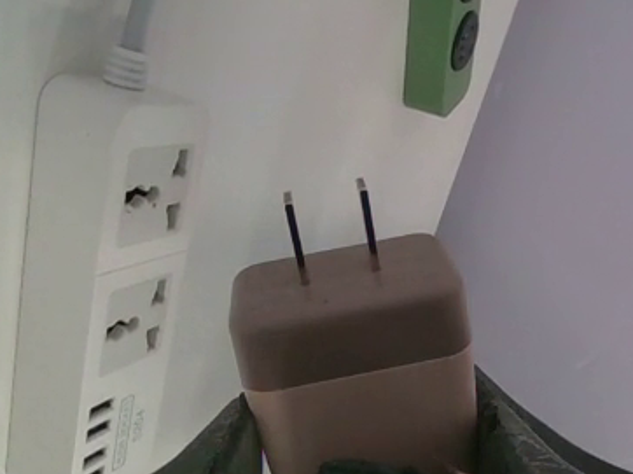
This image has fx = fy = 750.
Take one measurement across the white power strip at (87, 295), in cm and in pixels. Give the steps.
Actual span ~ 5.4 cm
Endpoints: (23, 288), (176, 305)
Apparent span = sqrt((176 - 23)**2 + (305 - 288)**2) = 154 px
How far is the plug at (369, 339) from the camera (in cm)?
12.9
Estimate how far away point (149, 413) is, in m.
0.30
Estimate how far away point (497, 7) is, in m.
0.60
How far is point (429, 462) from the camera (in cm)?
13.8
